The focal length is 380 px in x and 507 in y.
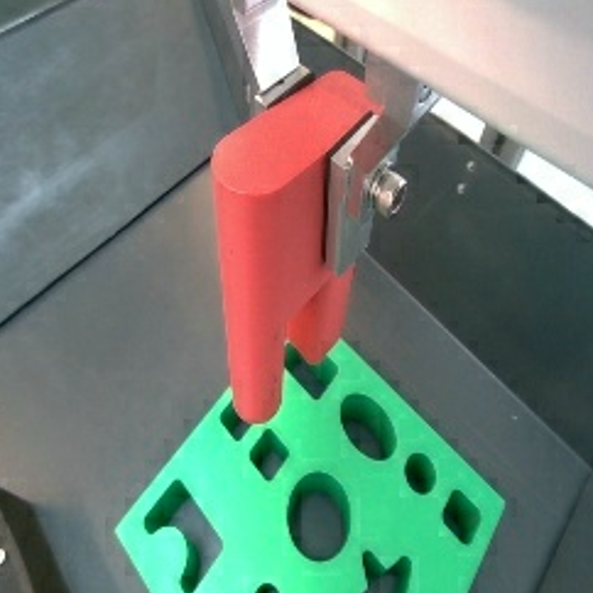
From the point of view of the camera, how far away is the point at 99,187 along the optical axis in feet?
1.62

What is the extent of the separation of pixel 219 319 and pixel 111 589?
222mm

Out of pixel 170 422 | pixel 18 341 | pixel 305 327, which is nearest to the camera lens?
pixel 305 327

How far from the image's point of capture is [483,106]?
2.74 inches

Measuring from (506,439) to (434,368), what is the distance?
0.09 m

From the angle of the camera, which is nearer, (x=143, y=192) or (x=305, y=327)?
(x=305, y=327)

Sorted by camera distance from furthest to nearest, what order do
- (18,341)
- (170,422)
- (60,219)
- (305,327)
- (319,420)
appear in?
1. (60,219)
2. (18,341)
3. (170,422)
4. (319,420)
5. (305,327)

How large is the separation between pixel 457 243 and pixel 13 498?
1.519 feet

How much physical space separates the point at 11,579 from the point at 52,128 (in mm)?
363

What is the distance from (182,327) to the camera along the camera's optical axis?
44.7cm

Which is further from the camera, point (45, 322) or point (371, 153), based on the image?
point (45, 322)

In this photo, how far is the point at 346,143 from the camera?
0.11 m

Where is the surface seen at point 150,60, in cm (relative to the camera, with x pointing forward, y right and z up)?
(51.6, -19.8, 24.1)

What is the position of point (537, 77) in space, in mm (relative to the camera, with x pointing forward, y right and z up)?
(62, 39, 27)

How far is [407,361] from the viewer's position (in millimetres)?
427

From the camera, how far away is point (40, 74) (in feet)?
1.44

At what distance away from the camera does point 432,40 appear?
71mm

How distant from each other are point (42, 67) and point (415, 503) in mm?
528

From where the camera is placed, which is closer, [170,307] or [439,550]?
[439,550]

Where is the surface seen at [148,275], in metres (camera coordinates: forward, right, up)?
(0.478, -0.186, 0.020)

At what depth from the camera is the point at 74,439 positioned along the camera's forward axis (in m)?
0.39

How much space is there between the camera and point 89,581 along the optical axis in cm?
33.5

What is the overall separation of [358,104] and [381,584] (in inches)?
12.47
